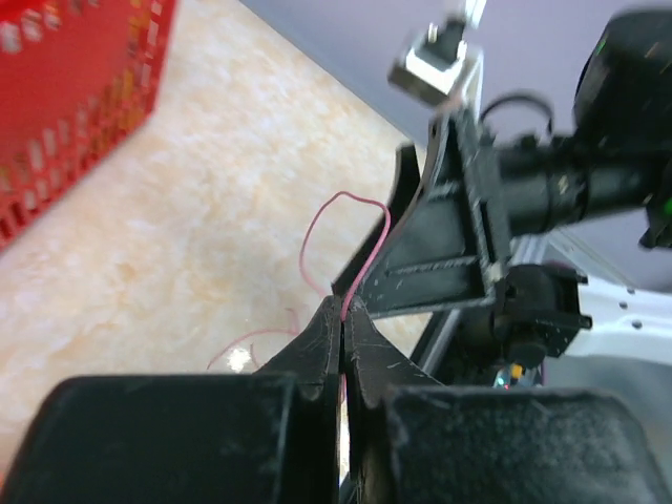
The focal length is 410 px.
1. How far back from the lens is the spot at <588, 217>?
251 mm
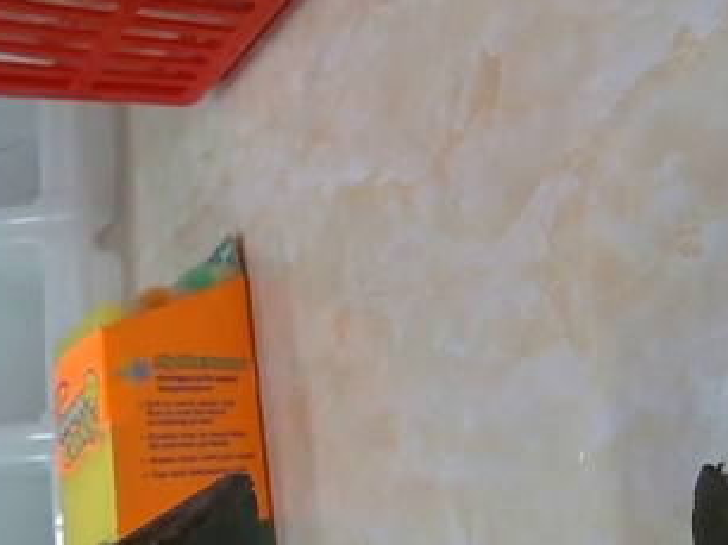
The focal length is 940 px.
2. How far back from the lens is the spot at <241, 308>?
424 mm
